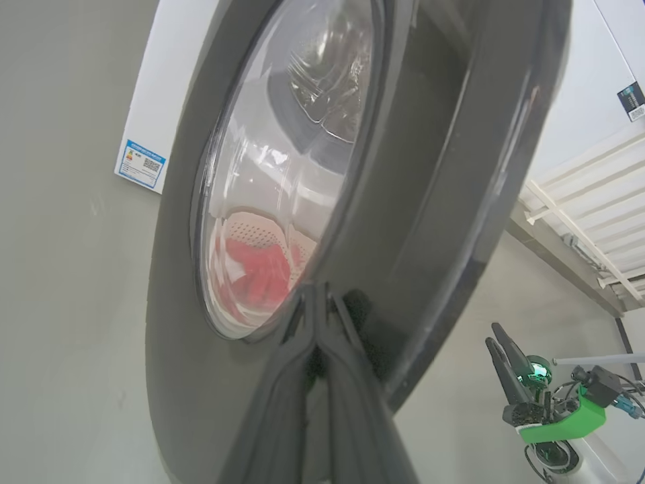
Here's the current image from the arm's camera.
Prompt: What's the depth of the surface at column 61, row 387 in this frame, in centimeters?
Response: Approximately 51.3 cm

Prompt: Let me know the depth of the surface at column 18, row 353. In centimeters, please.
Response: Approximately 50.1 cm

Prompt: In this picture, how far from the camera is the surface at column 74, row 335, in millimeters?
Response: Approximately 547 mm

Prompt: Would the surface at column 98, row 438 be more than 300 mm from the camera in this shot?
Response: Yes

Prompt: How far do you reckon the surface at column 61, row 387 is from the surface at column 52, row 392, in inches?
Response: Approximately 0.5 in

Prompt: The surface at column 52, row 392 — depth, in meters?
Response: Approximately 0.504 m

